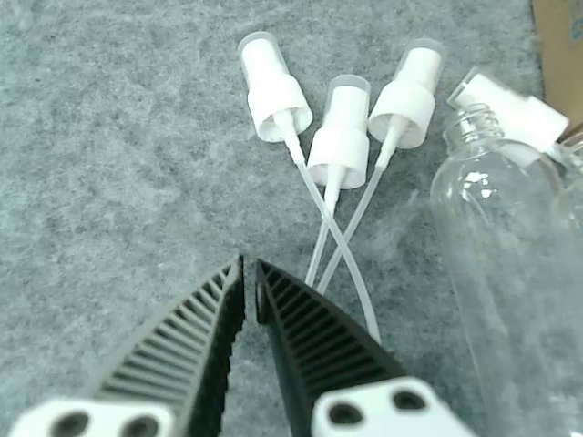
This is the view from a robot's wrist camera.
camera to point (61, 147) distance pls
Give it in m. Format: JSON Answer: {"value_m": 0.163}
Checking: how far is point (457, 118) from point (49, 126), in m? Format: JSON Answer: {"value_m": 0.162}
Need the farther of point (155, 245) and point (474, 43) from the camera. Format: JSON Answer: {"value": "point (474, 43)"}
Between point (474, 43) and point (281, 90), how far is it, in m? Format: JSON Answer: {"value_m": 0.089}
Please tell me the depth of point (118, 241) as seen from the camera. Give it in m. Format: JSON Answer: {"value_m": 0.152}
